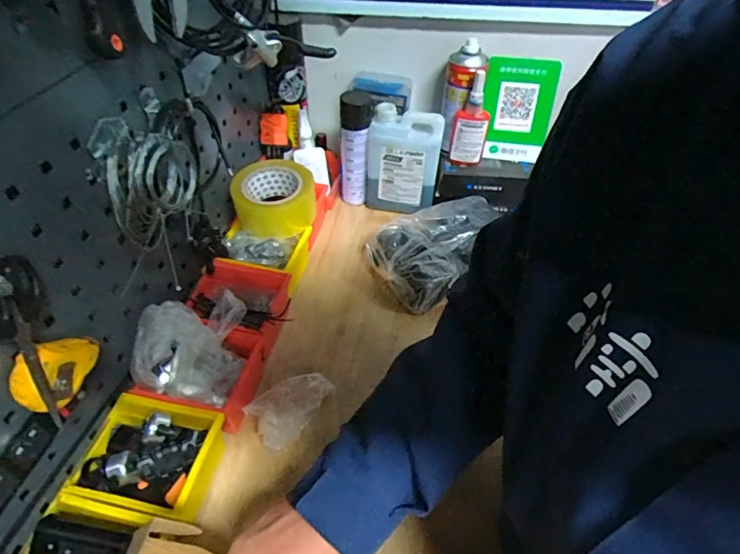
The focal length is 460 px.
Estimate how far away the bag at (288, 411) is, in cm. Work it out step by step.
Opposite edges: (257, 433), (330, 382)
Physical span ≈ 10.7 cm
Apparent span = √((330 − 257)² + (433 − 382)²) = 89 px
Depth = focal length × physical span ÷ apparent span = 460 × 10.7 ÷ 89 = 55.3 cm
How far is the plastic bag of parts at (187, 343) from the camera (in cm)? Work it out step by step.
Opposite edges: (222, 295), (222, 405)
Physical span ≈ 12.5 cm
Apparent span = 405 − 295 = 110 px
Depth = focal length × physical span ÷ apparent span = 460 × 12.5 ÷ 110 = 52.3 cm
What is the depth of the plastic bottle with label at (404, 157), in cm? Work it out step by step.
Opposite edges: (392, 103), (392, 211)
Physical span ≈ 18.5 cm
Apparent span = 211 − 103 = 108 px
Depth = focal length × physical span ÷ apparent span = 460 × 18.5 ÷ 108 = 78.8 cm
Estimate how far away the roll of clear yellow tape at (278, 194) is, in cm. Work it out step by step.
Opposite edges: (231, 197), (315, 197)
Physical span ≈ 12.8 cm
Apparent span = 315 − 231 = 84 px
Depth = focal length × physical span ÷ apparent span = 460 × 12.8 ÷ 84 = 70.1 cm
